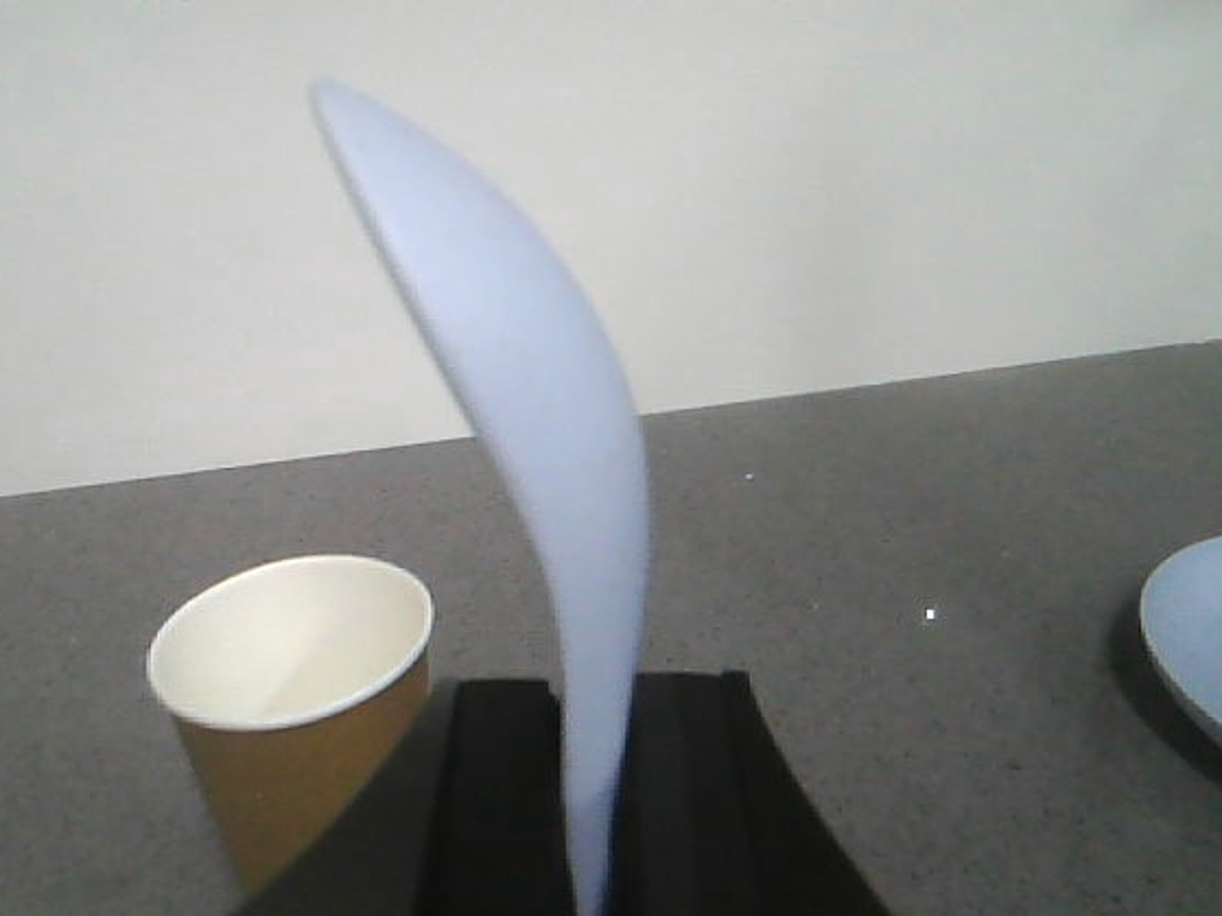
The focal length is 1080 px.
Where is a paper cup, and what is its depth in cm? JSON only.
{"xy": [291, 678], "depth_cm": 39.5}
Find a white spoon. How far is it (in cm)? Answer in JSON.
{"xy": [514, 337], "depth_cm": 9.1}
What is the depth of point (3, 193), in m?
0.653
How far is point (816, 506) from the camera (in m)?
0.668
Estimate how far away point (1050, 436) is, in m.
0.736
